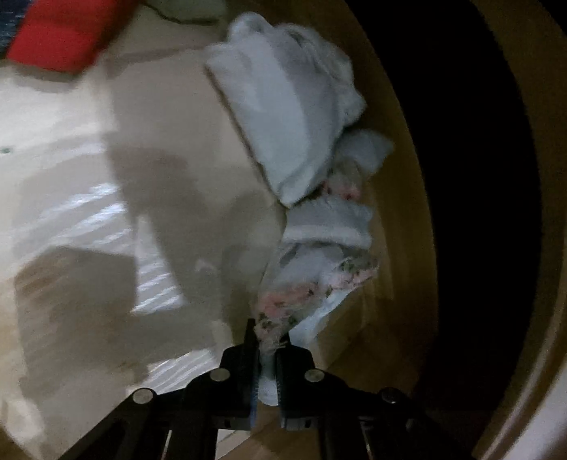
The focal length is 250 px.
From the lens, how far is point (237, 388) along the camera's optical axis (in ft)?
0.23

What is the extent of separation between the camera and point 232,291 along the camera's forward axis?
13.6cm

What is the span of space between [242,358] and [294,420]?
0.03 meters

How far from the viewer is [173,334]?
113 millimetres

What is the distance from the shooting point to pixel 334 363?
0.18 metres

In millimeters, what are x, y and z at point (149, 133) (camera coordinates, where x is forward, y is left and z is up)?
(106, 66, 51)

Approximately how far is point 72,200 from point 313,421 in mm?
132

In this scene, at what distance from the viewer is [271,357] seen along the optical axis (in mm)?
93

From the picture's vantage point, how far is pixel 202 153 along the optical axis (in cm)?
12.5

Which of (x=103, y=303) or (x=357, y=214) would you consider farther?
(x=357, y=214)

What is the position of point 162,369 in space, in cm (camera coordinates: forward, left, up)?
(10.7, 6.5, -7.4)

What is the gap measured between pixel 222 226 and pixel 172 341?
0.07m

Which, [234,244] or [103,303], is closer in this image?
[103,303]

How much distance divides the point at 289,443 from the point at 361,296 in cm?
13.0

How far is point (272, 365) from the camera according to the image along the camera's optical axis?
9.4cm

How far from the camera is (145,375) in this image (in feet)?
0.33

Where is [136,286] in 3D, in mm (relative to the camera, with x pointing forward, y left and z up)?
(103, 71, -26)

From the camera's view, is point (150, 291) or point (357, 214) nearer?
point (150, 291)

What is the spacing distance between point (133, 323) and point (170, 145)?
0.301 feet

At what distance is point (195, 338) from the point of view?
0.12 meters

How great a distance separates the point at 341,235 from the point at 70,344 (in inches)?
6.08
